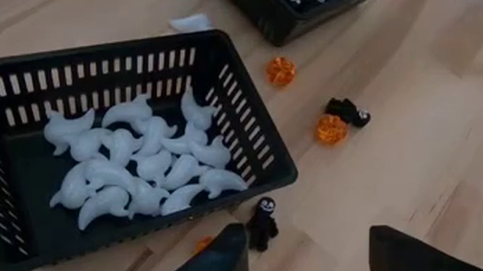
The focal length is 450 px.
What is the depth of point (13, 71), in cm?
23.5
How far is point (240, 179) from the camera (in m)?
0.29
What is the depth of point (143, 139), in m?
0.28
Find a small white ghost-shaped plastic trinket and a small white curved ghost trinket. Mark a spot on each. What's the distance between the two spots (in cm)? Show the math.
Small white ghost-shaped plastic trinket: at (61, 127), depth ~ 26.5 cm
Small white curved ghost trinket: at (219, 179), depth ~ 28.3 cm
Gap across the image ~ 9.7 cm
Depth gap = 28.3 - 26.5 = 1.8 cm
Total distance = sqrt(gap across the image**2 + depth gap**2) = sqrt(9.7**2 + 1.8**2) = 9.9 cm
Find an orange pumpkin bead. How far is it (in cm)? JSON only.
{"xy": [331, 125], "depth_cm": 34.8}
